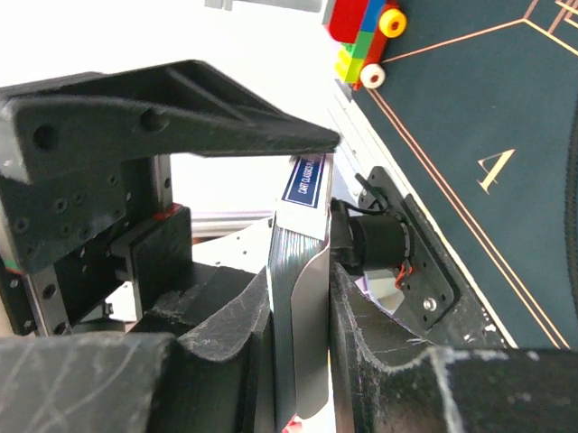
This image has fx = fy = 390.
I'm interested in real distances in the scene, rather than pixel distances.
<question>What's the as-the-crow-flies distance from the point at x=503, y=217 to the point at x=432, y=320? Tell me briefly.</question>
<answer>Around 0.139 meters.</answer>
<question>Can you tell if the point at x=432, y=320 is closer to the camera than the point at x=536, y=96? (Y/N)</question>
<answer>N</answer>
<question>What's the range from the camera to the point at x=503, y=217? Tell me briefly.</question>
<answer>Somewhere near 0.318 meters.</answer>
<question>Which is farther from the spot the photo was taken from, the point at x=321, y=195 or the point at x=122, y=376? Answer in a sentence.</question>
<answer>That would be the point at x=321, y=195.</answer>
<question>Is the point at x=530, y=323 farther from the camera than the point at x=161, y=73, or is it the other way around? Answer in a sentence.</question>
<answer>That would be the point at x=530, y=323.</answer>
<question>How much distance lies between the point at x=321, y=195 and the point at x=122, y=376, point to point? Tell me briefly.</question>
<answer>~0.098 meters</answer>
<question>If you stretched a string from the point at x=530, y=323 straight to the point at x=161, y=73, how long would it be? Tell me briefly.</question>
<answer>Estimated: 0.311 meters.</answer>
